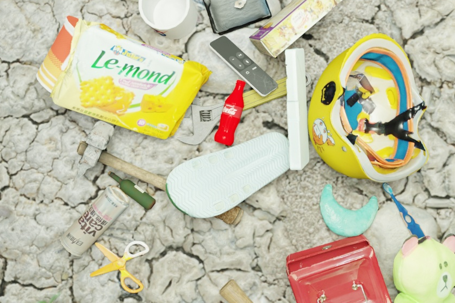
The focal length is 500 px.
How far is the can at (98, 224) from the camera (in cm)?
92.3
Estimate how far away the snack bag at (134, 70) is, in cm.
86.0
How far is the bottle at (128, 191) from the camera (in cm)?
93.4
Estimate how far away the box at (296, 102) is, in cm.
84.3
